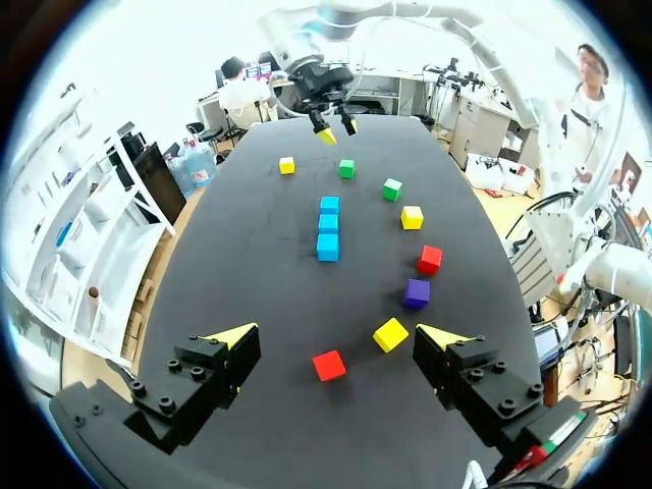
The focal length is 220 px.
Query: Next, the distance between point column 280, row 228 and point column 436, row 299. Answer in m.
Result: 0.290 metres
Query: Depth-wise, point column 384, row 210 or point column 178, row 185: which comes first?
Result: point column 384, row 210
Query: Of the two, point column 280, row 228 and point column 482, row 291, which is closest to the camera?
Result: point column 482, row 291
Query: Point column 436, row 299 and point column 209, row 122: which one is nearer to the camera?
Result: point column 436, row 299
